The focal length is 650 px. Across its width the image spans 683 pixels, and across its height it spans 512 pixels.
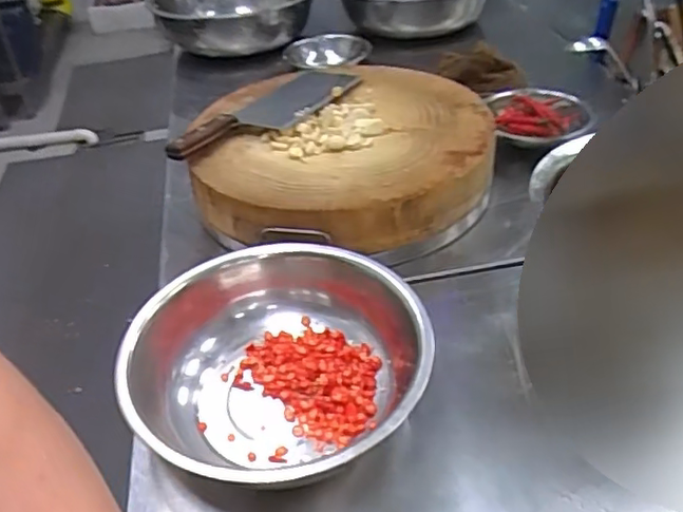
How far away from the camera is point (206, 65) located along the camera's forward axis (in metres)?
1.36

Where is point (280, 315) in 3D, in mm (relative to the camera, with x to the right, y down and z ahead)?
(-67, 64, 709)

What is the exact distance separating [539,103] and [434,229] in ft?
1.27

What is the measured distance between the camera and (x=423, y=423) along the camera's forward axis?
61.0 centimetres

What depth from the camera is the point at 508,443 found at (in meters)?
0.60

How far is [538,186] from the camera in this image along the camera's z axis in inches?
26.46

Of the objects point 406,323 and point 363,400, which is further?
point 406,323

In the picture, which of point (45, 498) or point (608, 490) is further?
point (608, 490)

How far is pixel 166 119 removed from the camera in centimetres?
268.5

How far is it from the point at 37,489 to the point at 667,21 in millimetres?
1052

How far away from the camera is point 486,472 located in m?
0.57

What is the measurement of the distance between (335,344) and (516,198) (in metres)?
0.38

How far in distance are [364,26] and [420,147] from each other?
0.69 metres

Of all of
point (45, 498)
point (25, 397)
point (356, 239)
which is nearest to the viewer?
point (45, 498)

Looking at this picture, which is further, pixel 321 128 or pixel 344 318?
pixel 321 128

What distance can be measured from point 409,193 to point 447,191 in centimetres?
5.7

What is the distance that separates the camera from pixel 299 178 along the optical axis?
807mm

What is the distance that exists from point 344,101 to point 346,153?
152 mm

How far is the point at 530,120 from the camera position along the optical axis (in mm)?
1034

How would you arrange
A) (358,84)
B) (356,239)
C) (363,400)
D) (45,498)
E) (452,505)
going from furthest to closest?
(358,84), (356,239), (363,400), (452,505), (45,498)

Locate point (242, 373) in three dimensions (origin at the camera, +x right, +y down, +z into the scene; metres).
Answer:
(-0.103, 0.121, 0.672)

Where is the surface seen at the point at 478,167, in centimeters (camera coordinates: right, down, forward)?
(17.5, -11.4, 83.6)

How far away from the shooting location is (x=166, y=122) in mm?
2696
